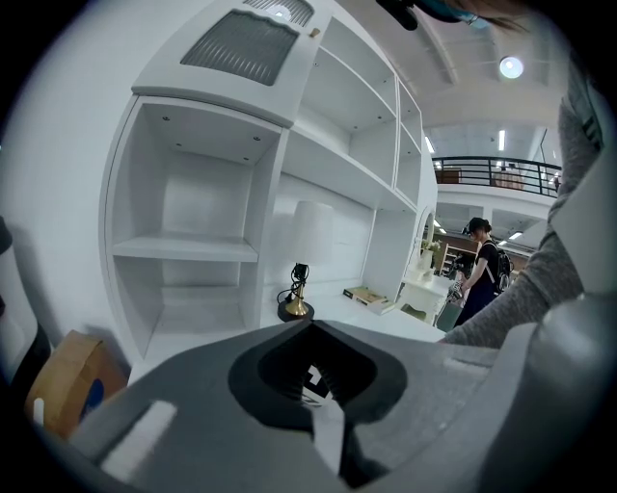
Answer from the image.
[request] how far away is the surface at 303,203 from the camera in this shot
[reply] roughly 393 mm
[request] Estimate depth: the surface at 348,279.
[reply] roughly 786 mm
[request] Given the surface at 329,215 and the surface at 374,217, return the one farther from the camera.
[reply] the surface at 374,217
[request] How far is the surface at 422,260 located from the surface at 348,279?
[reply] roughly 1374 mm
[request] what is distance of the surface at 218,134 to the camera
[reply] roughly 220 mm
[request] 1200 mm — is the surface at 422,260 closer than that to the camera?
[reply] nope
